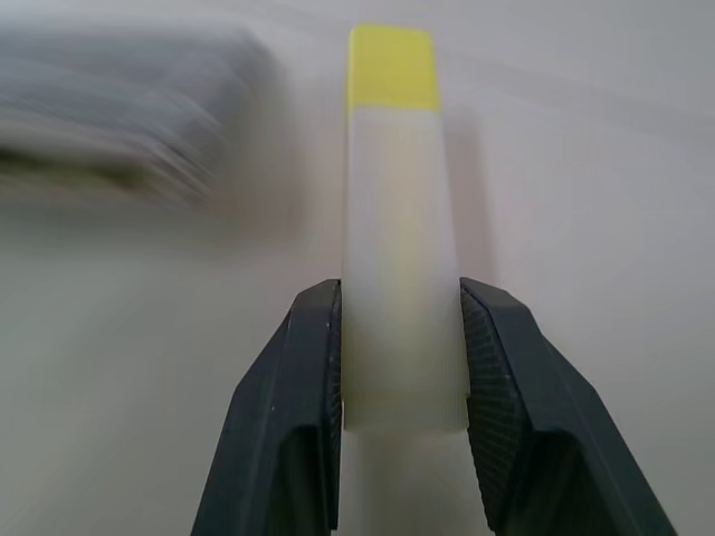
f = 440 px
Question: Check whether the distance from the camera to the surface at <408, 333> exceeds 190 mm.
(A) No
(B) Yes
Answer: A

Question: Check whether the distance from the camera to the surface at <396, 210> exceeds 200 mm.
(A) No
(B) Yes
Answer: A

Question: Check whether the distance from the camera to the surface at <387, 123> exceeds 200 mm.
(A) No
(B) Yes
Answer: A

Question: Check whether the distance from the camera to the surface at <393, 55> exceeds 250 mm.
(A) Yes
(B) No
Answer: B

